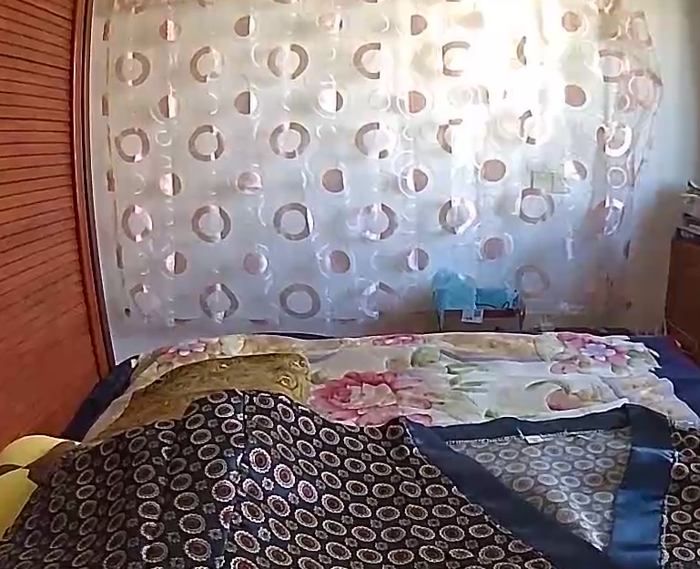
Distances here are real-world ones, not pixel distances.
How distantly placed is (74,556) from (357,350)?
1127mm

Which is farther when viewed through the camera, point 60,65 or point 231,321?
point 231,321

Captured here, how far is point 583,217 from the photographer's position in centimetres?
201.5

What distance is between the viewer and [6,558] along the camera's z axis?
296 mm

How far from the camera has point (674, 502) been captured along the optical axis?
1.057 feet

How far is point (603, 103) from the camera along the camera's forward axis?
1.932 meters

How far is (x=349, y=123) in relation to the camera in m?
1.992

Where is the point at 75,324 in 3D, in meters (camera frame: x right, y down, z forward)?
(-0.600, 0.056, 1.125)

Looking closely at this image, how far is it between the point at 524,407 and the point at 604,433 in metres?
0.650

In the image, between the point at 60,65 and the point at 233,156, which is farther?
the point at 233,156

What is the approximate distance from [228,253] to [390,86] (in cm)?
84.2

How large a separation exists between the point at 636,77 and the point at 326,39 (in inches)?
46.04

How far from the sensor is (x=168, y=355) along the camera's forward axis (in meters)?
1.349

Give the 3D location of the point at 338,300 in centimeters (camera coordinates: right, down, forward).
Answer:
(-4.4, 6.0, 210.4)

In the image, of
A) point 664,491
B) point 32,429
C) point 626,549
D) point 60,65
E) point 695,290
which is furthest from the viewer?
point 695,290

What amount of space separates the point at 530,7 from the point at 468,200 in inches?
31.87

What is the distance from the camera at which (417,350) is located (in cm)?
138.5

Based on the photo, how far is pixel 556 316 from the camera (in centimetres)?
208.4

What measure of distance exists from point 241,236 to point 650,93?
1.655m

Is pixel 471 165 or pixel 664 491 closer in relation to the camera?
pixel 664 491

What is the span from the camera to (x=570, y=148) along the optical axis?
1.972 m

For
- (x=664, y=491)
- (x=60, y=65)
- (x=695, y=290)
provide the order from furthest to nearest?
(x=695, y=290) → (x=60, y=65) → (x=664, y=491)

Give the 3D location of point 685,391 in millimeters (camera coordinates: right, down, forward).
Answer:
(751, 213, 1087)
